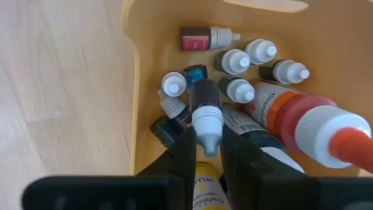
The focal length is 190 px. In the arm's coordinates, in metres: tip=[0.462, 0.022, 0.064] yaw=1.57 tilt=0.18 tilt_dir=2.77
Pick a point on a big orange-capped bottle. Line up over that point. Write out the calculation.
Big orange-capped bottle: at (326, 125)
Where the gripper would land: (205, 137)
Error right in the image ≈ 0.055 m
Error up in the image ≈ 0.013 m
Image right, in the arm's axes = (cos(yaw), sin(yaw)) = (cos(1.57), sin(1.57)) = (0.001, 1.000)
Image up, in the arm's axes = (-sin(yaw), cos(yaw)) = (-1.000, 0.001)
Move = error right * image right + error up * image up = 0.055 * (0.001, 1.000) + 0.013 * (-1.000, 0.001) = (-0.013, 0.055) m
New position = tip + move = (0.462, 0.022) + (-0.013, 0.055) = (0.449, 0.077) m
Length of the move = sqrt((-0.013)^2 + 0.055^2) = 0.057 m
Lined up already (within 0.02 m)? 0.057 >= 0.02, so no
